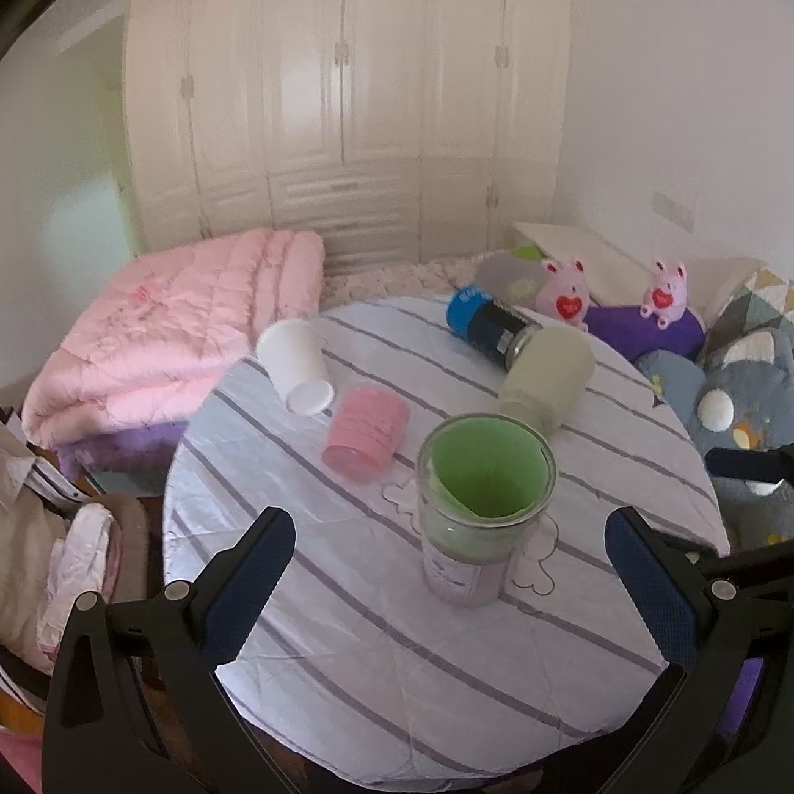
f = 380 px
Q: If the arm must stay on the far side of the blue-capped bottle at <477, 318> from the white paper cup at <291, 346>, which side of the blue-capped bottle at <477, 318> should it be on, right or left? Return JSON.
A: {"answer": "right"}
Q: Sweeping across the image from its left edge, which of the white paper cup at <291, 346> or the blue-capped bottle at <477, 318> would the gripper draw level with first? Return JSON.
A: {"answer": "the white paper cup"}
